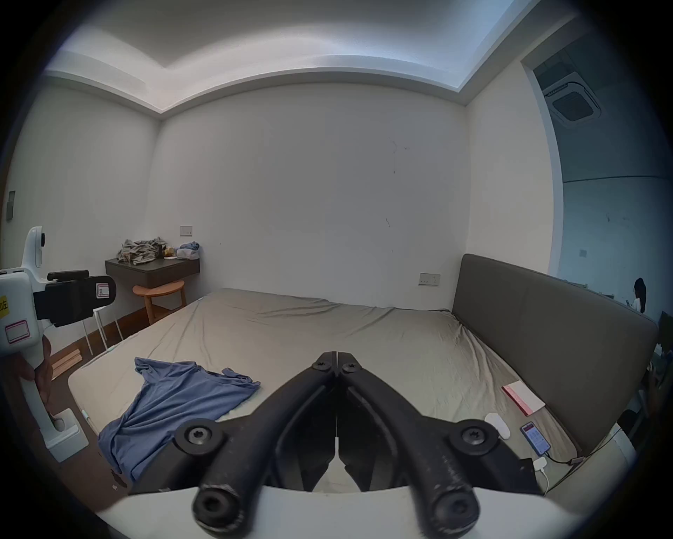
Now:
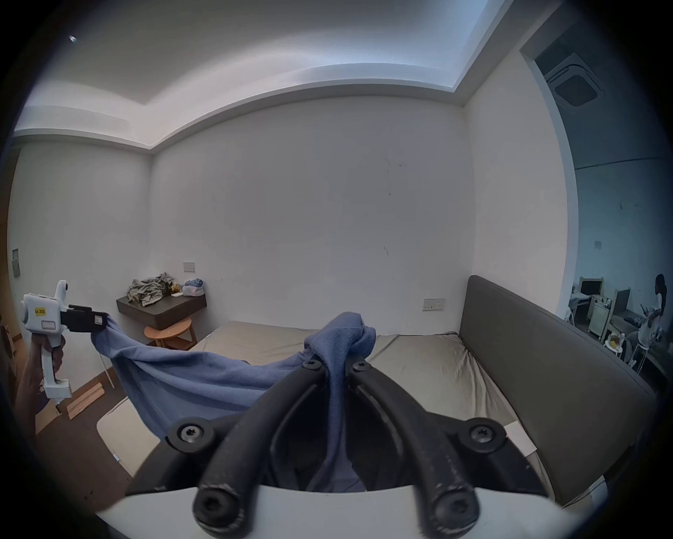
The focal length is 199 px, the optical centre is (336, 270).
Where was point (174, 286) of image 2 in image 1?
[167, 250]
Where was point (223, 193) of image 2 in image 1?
[232, 158]
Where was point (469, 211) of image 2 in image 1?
[465, 196]
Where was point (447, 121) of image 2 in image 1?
[450, 117]
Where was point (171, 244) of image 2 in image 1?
[169, 208]
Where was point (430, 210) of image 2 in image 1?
[429, 191]
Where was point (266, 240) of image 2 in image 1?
[271, 206]
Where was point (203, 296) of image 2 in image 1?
[197, 260]
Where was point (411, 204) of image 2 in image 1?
[413, 184]
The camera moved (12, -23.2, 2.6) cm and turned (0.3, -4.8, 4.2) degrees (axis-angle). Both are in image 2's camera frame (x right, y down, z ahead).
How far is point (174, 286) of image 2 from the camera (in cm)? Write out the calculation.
In image 1: (167, 250)
Lens distortion: too large to triangulate
Depth by eye ≈ 158.9 cm
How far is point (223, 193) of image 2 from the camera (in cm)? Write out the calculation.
In image 1: (232, 158)
Lens distortion: too large to triangulate
Depth by eye ≈ 143.4 cm
